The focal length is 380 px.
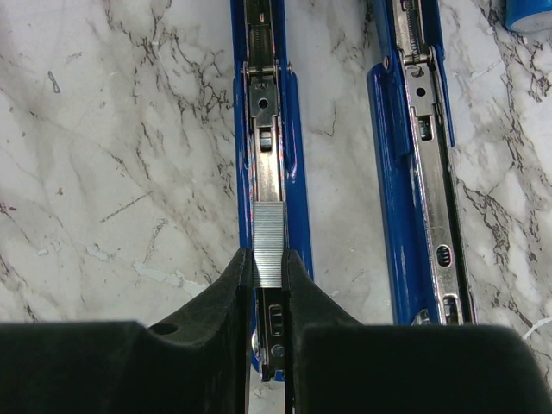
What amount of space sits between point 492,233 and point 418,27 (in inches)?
4.10

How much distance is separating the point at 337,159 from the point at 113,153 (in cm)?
11.6

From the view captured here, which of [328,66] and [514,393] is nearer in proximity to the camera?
[514,393]

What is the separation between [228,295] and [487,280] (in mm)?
147

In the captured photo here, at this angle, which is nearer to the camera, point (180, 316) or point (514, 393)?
point (514, 393)

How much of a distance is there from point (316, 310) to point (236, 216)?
0.112 meters

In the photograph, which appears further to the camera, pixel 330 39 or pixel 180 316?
pixel 330 39

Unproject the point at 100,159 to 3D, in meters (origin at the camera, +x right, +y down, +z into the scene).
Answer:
(-0.091, -0.024, 0.197)

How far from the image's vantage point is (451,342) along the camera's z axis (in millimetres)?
32

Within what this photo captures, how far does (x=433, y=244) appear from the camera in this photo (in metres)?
0.158

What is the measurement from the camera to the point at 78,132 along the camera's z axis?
0.197 m

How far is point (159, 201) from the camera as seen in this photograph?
194 millimetres

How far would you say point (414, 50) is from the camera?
160 millimetres

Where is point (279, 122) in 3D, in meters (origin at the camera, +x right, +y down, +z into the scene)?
(0.001, -0.037, 0.163)

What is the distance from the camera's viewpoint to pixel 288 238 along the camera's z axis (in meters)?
0.170

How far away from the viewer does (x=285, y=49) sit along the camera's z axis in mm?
164

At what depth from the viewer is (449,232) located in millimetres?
158
